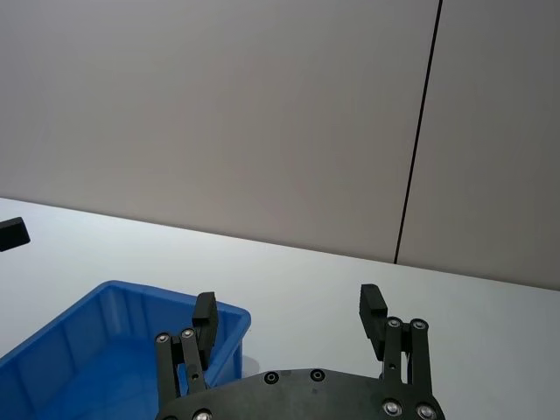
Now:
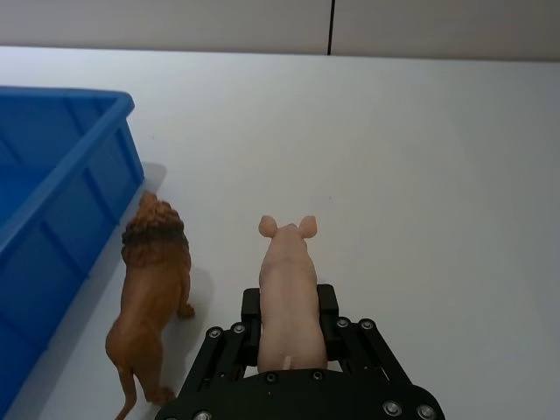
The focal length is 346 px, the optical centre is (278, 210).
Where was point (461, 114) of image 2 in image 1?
[518, 346]
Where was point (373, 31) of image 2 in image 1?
[433, 250]
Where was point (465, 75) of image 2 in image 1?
[520, 301]
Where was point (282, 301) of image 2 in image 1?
out of view
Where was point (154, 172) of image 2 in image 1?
[249, 367]
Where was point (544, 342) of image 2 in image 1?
out of view
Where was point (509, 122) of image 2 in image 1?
out of view
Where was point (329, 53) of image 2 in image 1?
[395, 262]
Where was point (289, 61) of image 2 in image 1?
[360, 265]
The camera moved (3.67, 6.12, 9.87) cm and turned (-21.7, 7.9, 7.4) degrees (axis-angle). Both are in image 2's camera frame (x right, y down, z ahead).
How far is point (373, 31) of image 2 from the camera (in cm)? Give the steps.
Same point in image 1: (433, 250)
Lens distortion: small
Corrected for the turn = (433, 250) rotated by (21.7, -7.9, -7.4) degrees = (378, 101)
Parallax in y = 101 − 31 = 70 px
Pixels from centre = 101 − 210 = -109 px
Depth = (focal length × move down − pixels from centre × move ahead) ÷ parallax = (346 × 6.12 − (-109) × 9.87) ÷ 70 = (2117.52 − (-1075.83)) ÷ 70 = 3193.35 ÷ 70 = 45.6 cm
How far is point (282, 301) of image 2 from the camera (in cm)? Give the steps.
Same point in image 1: out of view, so can't triangulate
Estimated depth ≈ 15.1 cm
